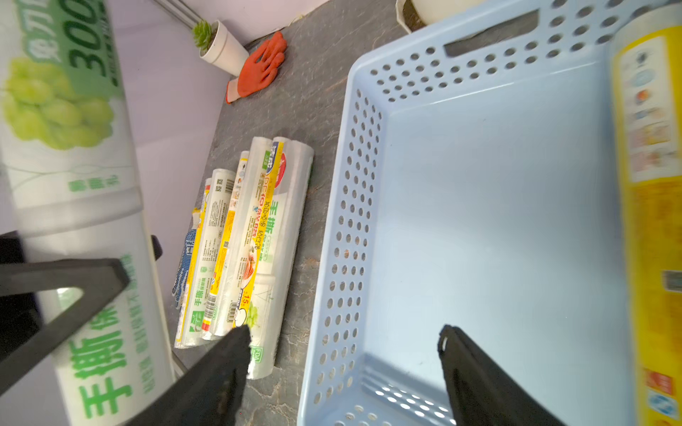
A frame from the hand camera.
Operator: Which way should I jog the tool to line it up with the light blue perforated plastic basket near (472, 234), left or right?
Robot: right
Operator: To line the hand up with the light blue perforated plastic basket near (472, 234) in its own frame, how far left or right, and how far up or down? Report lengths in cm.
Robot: right: 12.0, down: 3.2
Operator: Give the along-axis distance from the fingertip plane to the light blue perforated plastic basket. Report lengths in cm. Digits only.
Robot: 12.7
